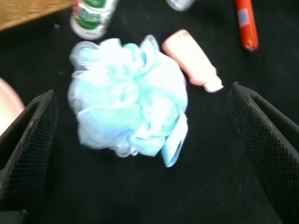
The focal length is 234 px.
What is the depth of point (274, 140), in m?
0.084
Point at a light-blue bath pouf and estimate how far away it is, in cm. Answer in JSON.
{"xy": [128, 96], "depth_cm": 23.0}
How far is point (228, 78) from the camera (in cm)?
41.9
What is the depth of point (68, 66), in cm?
31.9
